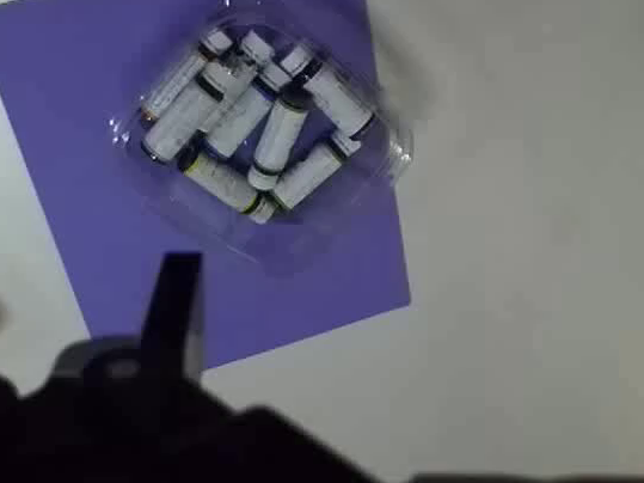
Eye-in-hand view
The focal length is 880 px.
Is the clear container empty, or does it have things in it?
It has things in it
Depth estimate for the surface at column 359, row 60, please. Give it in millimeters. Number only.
626
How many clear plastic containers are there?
Just one
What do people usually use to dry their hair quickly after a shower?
A hair dryer
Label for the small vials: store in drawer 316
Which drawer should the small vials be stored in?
The small vials should be stored in drawer 316.
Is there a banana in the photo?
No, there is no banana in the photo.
